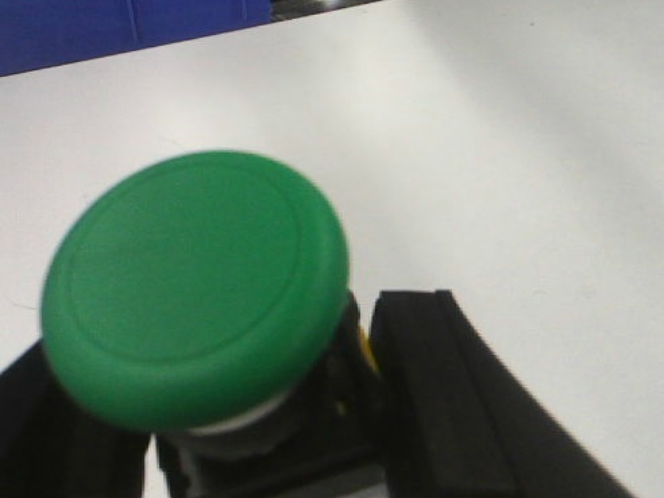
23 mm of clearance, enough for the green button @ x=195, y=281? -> no
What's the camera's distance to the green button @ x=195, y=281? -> about 77 mm
